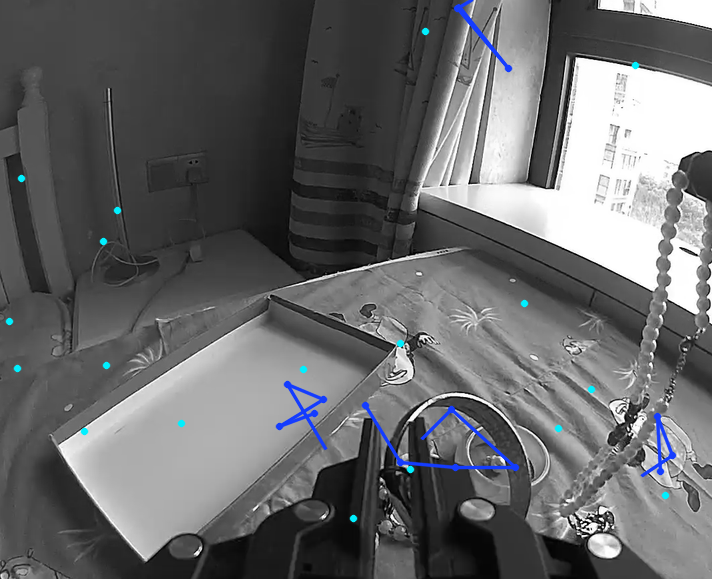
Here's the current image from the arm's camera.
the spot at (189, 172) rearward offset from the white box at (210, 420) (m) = 0.69
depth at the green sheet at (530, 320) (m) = 0.50
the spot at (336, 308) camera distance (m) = 0.50
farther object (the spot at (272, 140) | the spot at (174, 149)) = spot at (272, 140)
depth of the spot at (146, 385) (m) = 0.34
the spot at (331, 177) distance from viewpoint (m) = 0.91
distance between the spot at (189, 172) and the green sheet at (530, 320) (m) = 0.93
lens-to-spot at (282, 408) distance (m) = 0.35
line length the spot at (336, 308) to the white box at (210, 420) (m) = 0.22
